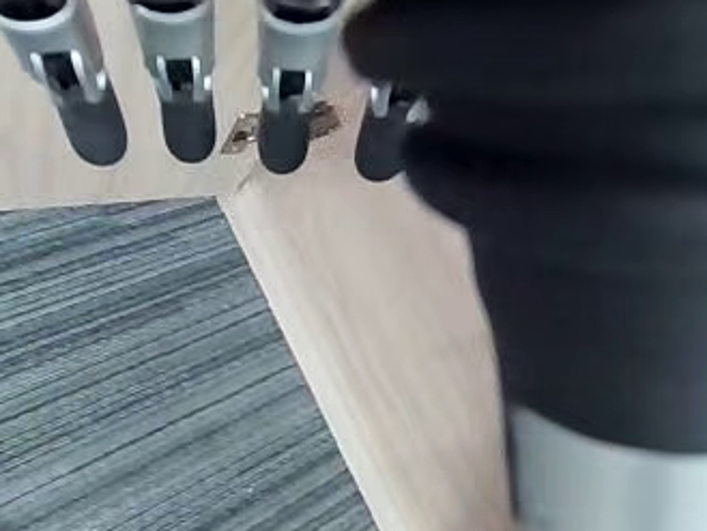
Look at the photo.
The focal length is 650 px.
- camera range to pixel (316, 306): 61.9 cm.
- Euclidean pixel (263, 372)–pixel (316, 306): 8.6 cm.
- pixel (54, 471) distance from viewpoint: 51.2 cm.
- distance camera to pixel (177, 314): 60.7 cm.
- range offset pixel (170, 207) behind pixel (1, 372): 12.5 cm.
